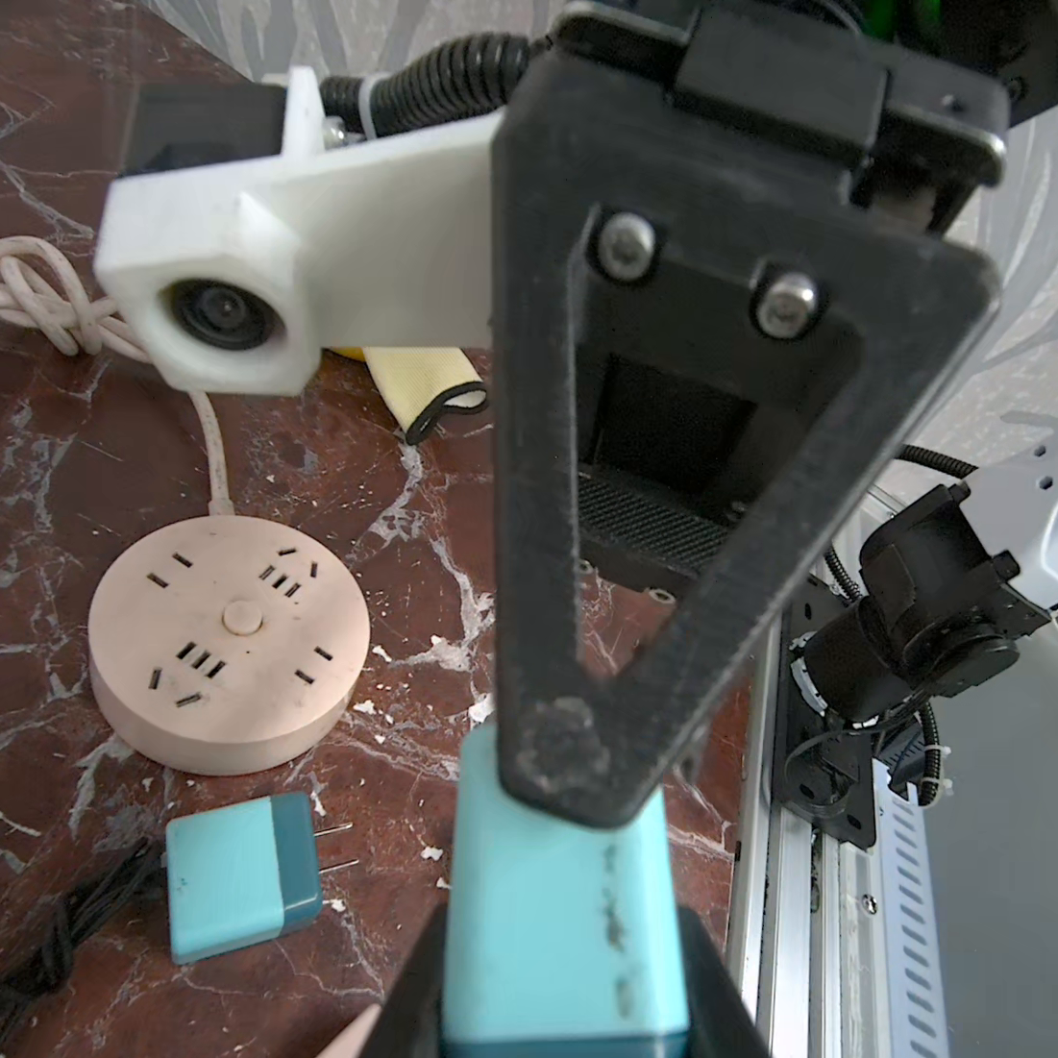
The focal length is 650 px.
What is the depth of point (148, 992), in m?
0.208
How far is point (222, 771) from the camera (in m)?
0.248
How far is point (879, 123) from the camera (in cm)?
8.4
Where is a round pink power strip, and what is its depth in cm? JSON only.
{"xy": [231, 650], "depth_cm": 25.3}
